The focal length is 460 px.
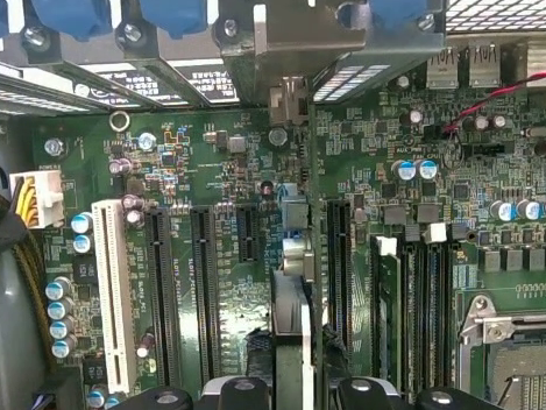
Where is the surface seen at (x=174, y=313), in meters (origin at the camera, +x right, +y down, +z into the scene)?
(-0.046, 0.051, 0.213)

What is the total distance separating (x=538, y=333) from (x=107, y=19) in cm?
22.7

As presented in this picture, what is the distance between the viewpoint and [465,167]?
0.209m

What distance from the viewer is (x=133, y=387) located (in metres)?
0.210

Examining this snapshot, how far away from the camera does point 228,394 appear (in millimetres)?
102

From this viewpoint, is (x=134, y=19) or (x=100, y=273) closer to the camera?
(x=134, y=19)

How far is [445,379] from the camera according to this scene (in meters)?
0.219

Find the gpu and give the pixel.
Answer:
[290, 327]

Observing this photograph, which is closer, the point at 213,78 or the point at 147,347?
the point at 213,78

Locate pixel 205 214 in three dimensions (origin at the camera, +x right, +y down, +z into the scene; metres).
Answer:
(-0.030, 0.004, 0.205)

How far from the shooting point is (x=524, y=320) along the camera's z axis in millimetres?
216

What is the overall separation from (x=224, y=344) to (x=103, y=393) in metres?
0.061

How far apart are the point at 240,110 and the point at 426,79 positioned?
0.263 feet

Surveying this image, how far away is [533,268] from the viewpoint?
8.33 inches

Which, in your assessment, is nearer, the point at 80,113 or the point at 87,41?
the point at 87,41

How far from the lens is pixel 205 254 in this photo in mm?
209

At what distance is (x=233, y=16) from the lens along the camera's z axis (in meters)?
0.095

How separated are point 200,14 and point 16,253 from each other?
159 millimetres
